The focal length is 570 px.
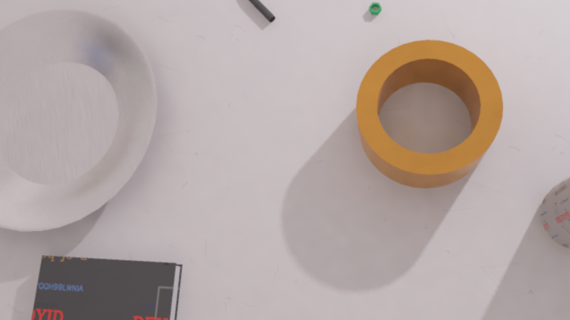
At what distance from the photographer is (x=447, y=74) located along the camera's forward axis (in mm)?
459

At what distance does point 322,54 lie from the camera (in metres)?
0.509

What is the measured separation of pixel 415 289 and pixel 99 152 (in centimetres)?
29.6

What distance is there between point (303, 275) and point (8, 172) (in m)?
0.285

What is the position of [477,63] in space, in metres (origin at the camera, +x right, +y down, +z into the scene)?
(0.146, -0.073, 0.434)

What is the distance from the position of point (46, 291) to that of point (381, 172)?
11.58 inches

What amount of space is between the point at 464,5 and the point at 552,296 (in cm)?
25.0

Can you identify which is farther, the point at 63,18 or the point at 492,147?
the point at 63,18

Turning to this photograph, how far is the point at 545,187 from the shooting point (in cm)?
44.9

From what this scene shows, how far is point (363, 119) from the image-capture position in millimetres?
437

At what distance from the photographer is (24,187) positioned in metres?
0.516

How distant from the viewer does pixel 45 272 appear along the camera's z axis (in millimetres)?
481

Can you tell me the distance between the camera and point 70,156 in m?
0.519

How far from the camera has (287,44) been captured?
0.517 m

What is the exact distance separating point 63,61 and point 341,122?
0.271 m

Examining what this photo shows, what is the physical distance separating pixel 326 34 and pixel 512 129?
178 mm

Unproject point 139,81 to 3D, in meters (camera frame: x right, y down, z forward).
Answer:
(-0.129, -0.070, 0.512)

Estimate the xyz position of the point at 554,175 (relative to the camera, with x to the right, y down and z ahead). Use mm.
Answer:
(211, 12, 450)

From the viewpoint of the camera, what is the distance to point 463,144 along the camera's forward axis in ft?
1.378

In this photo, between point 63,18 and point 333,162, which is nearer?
point 333,162
